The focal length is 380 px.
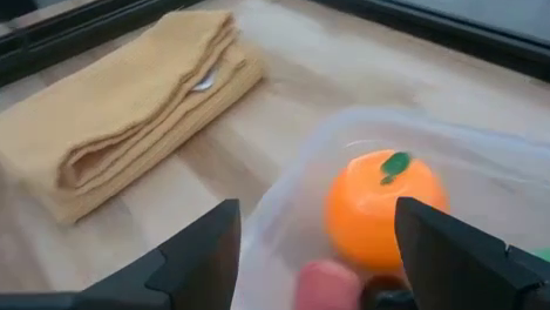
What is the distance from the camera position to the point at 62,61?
386 mm

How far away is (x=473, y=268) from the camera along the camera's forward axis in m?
0.069

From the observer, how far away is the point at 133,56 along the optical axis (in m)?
0.319

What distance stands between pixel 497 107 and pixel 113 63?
0.975 ft

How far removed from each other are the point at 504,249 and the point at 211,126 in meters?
0.229

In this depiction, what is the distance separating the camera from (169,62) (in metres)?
0.289

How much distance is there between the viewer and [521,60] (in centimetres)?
27.1

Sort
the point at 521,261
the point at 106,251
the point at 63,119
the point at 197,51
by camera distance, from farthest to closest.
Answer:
1. the point at 197,51
2. the point at 63,119
3. the point at 106,251
4. the point at 521,261

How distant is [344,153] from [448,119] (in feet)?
0.363

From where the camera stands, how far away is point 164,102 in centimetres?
25.5

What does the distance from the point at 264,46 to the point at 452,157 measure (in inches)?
8.02

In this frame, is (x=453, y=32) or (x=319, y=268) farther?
(x=453, y=32)

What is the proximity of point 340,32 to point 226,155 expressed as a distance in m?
0.179

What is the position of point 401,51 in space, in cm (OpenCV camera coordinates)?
(10.7, -8.8, 31.8)

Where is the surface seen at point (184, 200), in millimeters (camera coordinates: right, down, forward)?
(-54, 27, 232)

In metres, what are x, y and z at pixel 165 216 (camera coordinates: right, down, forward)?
(-0.063, 0.036, 0.224)

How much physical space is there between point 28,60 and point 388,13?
1.132ft

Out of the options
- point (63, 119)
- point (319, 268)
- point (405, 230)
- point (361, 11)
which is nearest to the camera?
point (405, 230)

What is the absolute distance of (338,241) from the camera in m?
0.164

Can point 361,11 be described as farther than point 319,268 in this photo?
Yes

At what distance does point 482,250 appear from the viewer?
2.81 inches

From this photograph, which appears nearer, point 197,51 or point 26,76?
point 197,51

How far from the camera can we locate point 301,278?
0.159 m
